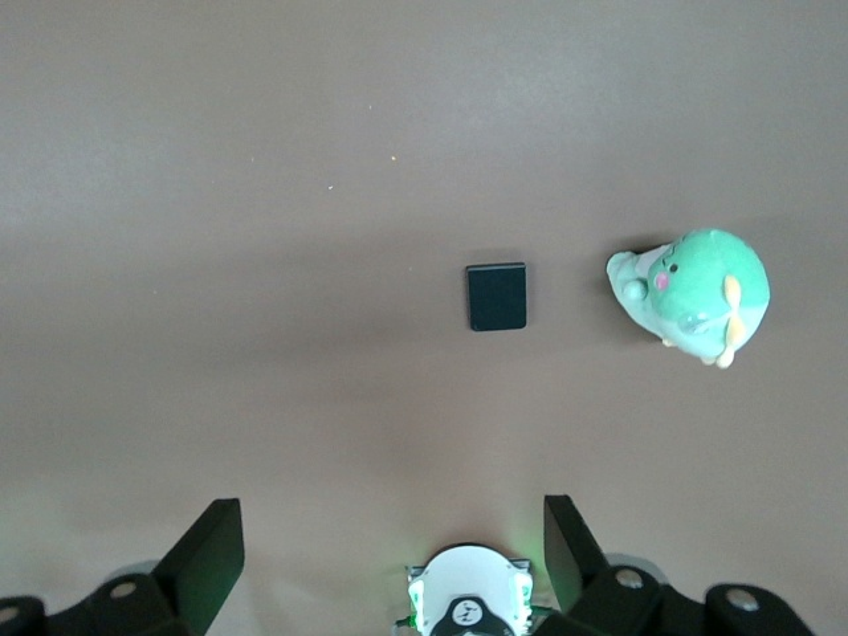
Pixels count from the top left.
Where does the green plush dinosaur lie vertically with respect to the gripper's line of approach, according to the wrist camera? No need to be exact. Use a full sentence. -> In the gripper's own frame, the green plush dinosaur's up/down displacement from the approach line is 5 cm up.
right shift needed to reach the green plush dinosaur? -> yes
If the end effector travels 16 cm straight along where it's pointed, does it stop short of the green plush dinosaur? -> yes
